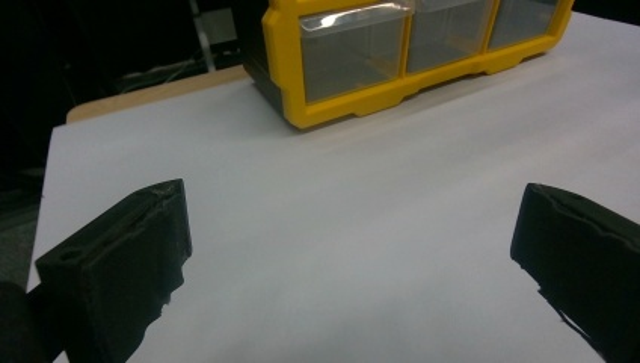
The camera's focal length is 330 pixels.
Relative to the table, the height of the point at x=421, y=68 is 0.030 metres.
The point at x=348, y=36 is 0.083 metres above the table.
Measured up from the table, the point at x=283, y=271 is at 0.000 metres.
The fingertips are 0.103 metres off the table.
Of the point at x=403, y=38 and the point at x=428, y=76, the point at x=428, y=76 is lower.
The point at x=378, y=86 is 0.026 metres above the table.
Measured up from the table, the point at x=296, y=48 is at 0.086 metres.
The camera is 0.184 metres above the table.
